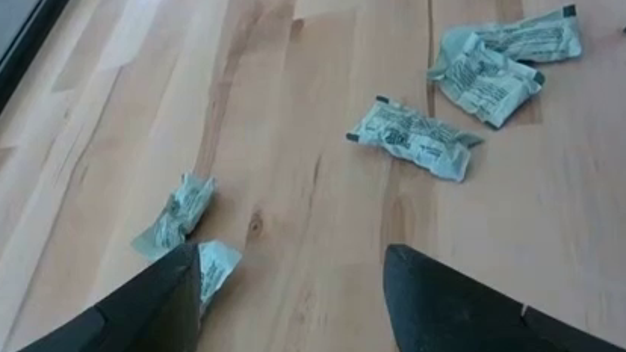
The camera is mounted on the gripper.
Which one is less deep in the scene, the surface at column 331, row 247 or the surface at column 142, row 20?
surface at column 331, row 247
Do you think the surface at column 294, row 162 or the surface at column 593, row 233 is closer to the camera?
surface at column 593, row 233
I'd like the distance from the camera to the surface at column 495, row 192. In centimeters, please. Just the number.
20.8
